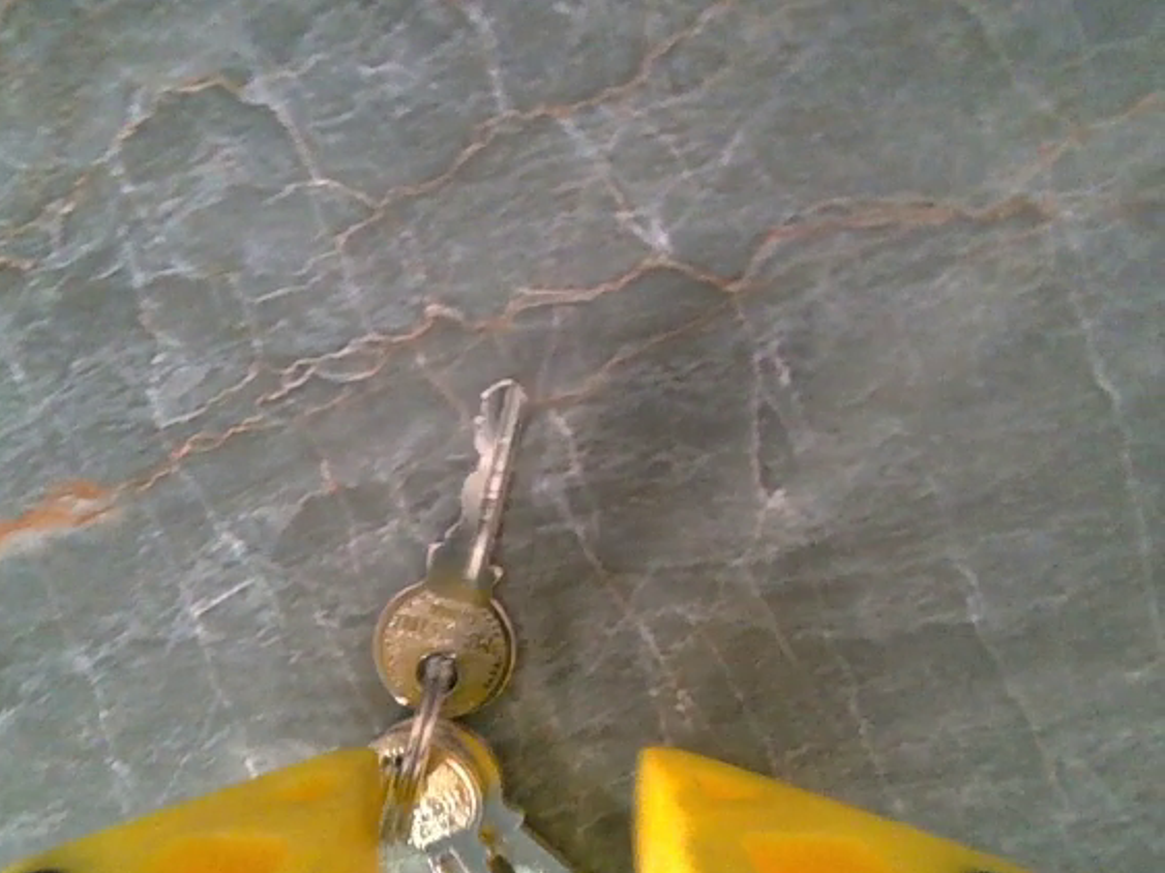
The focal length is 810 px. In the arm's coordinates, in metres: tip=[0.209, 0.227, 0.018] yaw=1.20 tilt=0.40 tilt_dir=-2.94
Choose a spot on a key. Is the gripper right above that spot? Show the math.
Key: pixel (450, 613)
Where the gripper would land: (522, 771)
Gap right in the picture ≈ -0.009 m
Gap up in the picture ≈ 0.019 m
Picture right, in the arm's axes = (cos(yaw), sin(yaw)) = (cos(1.20), sin(1.20)) = (0.362, 0.932)
Picture up, in the arm's axes = (-sin(yaw), cos(yaw)) = (-0.932, 0.362)
Move = gap right × picture right + gap up × picture up = -0.009 × (0.362, 0.932) + 0.019 × (-0.932, 0.362) = (-0.021, -0.002) m
Target = tip + move = (0.209, 0.227) + (-0.021, -0.002) = (0.188, 0.225) m
Length of the move = √((-0.021)² + (-0.002)²) = 0.021 m
Lined up (within 0.02 m)? 0.021 ≥ 0.02, so no
